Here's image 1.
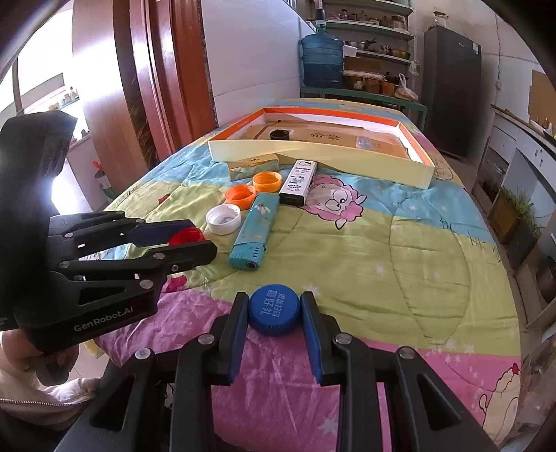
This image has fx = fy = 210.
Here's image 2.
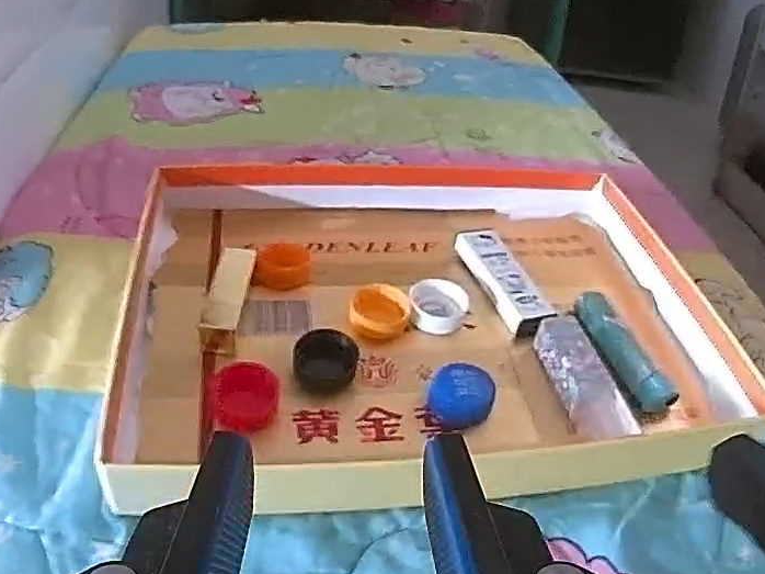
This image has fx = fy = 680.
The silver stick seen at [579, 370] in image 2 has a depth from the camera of 30.0 centimetres.
